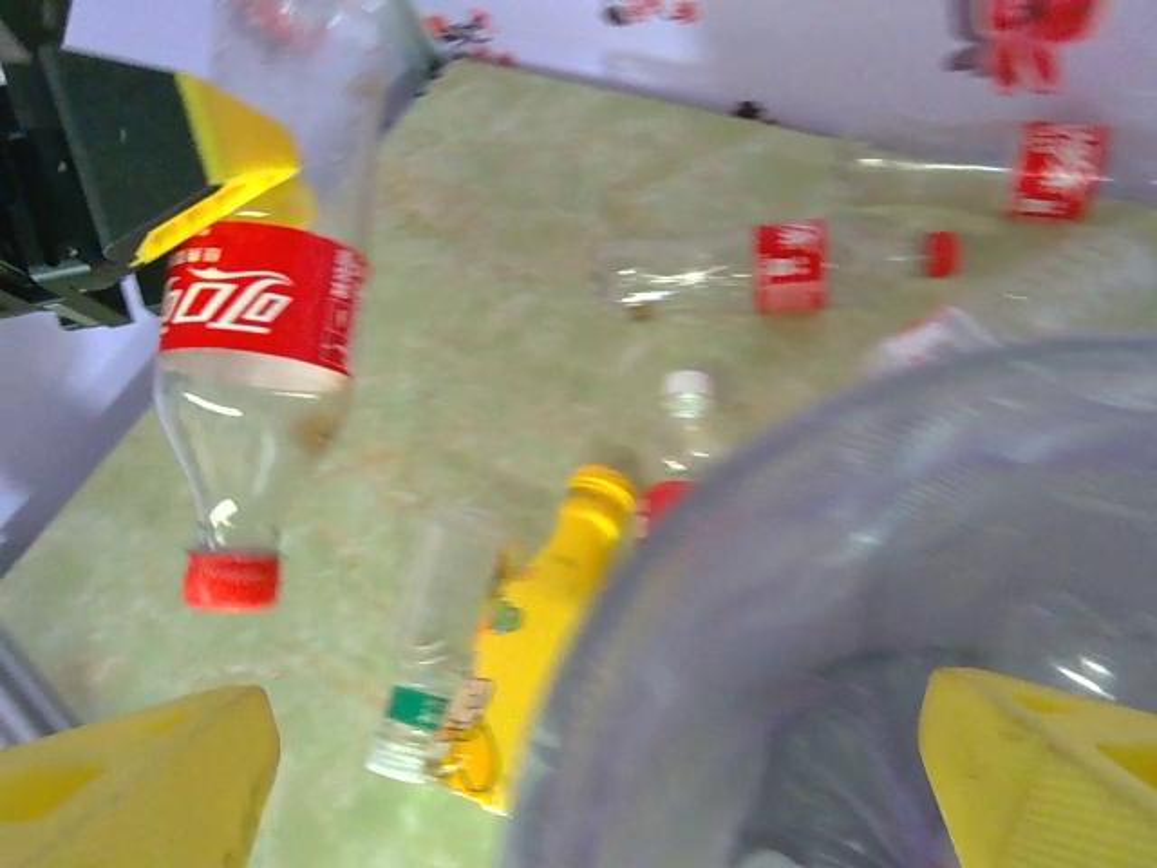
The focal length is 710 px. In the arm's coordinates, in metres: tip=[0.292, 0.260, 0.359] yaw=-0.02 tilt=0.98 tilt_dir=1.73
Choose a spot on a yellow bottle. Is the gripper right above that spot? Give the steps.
Yellow bottle: pixel (545, 601)
Where the gripper would land: (763, 805)
Error right in the picture ≈ -0.104 m
Error up in the picture ≈ 0.105 m
Picture right, in the arm's axes = (cos(yaw), sin(yaw)) = (cos(-0.02), sin(-0.02)) = (1.000, -0.020)
Picture up, in the arm's axes = (-sin(yaw), cos(yaw)) = (0.020, 1.000)
Move = error right · picture right + error up · picture up = -0.104 · (1.000, -0.020) + 0.105 · (0.020, 1.000) = (-0.102, 0.107) m
New position = tip + move = (0.292, 0.260) + (-0.102, 0.107) = (0.190, 0.367) m
Length of the move = √((-0.102)² + 0.107²) = 0.148 m
Lined up (within 0.02 m)? 0.148 ≥ 0.02, so no
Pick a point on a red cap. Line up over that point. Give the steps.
Red cap: pixel (223, 579)
Where the gripper would land: (763, 805)
Error right in the picture ≈ -0.148 m
Error up in the picture ≈ 0.060 m
Picture right, in the arm's axes = (cos(yaw), sin(yaw)) = (cos(-0.02), sin(-0.02)) = (1.000, -0.020)
Picture up, in the arm's axes = (-sin(yaw), cos(yaw)) = (0.020, 1.000)
Move = error right · picture right + error up · picture up = -0.148 · (1.000, -0.020) + 0.060 · (0.020, 1.000) = (-0.147, 0.063) m
New position = tip + move = (0.292, 0.260) + (-0.147, 0.063) = (0.145, 0.323) m
Length of the move = √((-0.147)² + 0.063²) = 0.160 m
Lined up before moving (within 0.02 m)? 0.160 ≥ 0.02, so no
